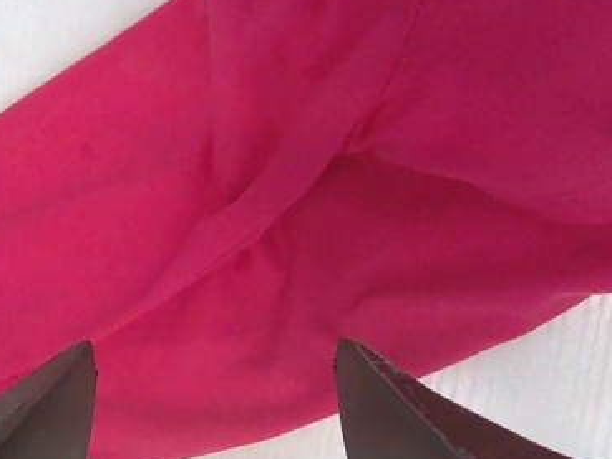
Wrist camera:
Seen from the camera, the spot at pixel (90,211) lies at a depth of 28.8 centimeters.
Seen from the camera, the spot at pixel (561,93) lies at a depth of 21.6 centimeters.
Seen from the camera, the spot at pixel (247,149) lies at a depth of 24.9 centimeters.
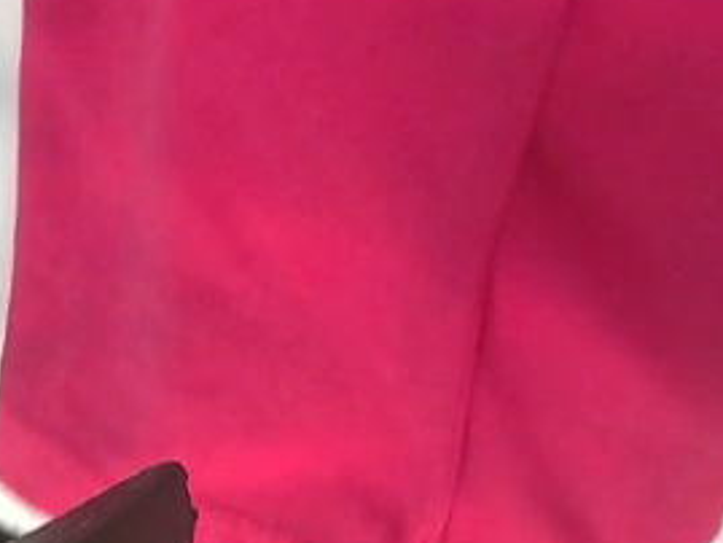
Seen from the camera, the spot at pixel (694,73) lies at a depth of 17.3 centimeters.
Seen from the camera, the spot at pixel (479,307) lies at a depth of 20.2 centimeters.
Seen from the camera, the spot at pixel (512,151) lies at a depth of 19.0 centimeters.
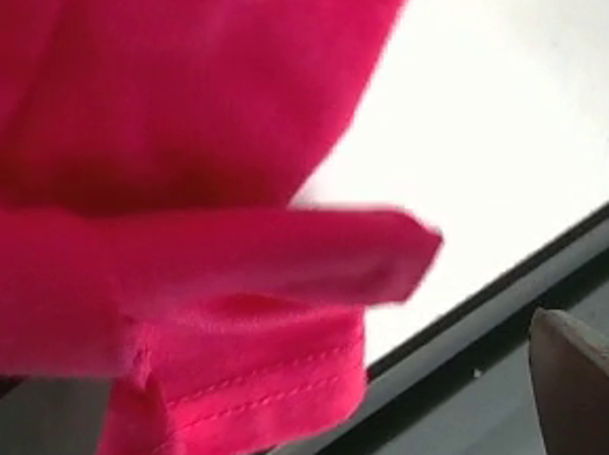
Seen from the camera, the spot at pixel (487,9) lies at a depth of 17.5 centimeters.
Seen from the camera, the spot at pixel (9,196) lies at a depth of 11.7 centimeters.
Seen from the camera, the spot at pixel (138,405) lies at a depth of 15.0 centimeters.
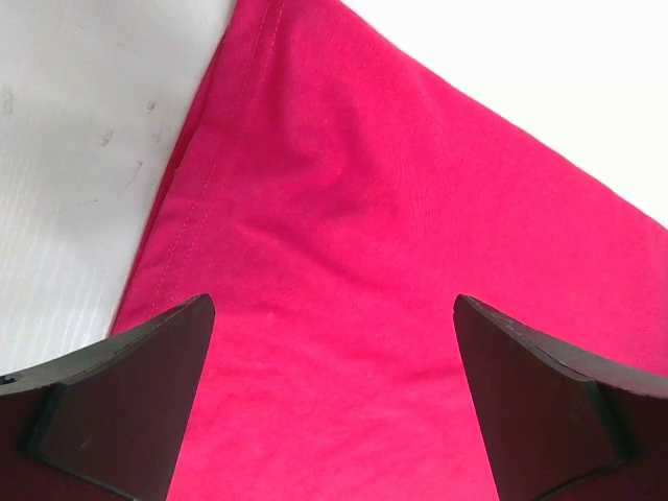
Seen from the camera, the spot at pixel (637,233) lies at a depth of 27.3 centimeters.
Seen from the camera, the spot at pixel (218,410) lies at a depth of 21.7 centimeters.
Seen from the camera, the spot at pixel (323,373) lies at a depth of 23.0 centimeters.
